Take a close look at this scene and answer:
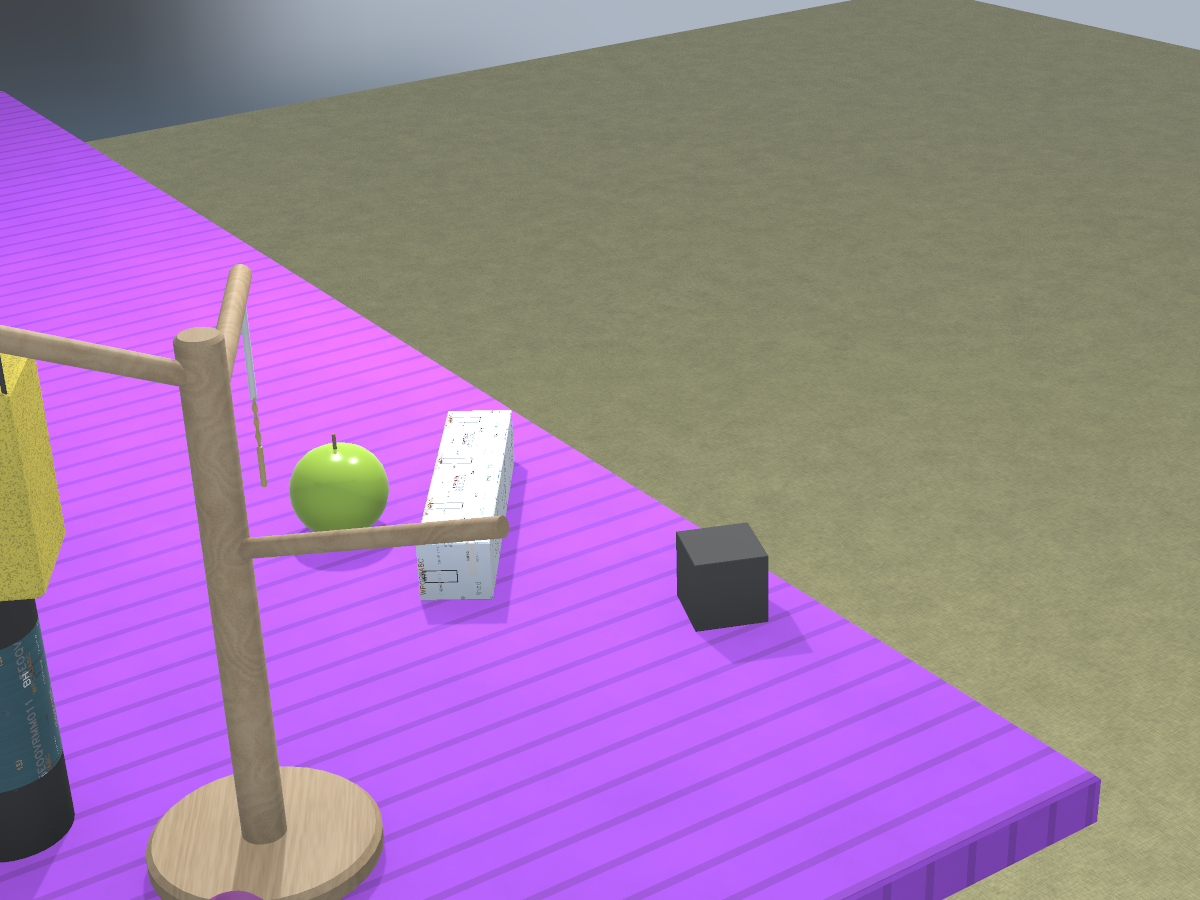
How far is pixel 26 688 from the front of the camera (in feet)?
2.90

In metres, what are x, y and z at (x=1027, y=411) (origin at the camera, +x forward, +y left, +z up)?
(3.550, -0.811, 0.073)

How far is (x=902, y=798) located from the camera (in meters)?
0.93

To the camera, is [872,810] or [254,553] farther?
[872,810]

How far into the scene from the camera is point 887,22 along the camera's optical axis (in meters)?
6.57

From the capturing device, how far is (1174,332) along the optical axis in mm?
3884

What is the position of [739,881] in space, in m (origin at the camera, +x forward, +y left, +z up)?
(0.876, -0.065, -0.202)

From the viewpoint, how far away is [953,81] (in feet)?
19.04

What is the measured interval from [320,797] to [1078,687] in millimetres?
1947

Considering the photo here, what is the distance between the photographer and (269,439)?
1346 millimetres

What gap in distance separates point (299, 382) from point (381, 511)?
277mm

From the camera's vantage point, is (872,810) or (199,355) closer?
(199,355)

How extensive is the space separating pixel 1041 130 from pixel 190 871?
475.9 cm

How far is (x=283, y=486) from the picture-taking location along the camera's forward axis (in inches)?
50.22

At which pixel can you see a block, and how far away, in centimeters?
(722,576), 107.1 centimeters

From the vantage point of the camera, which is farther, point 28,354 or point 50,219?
point 50,219

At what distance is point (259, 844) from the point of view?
891 millimetres

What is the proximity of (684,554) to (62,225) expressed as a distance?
0.97m
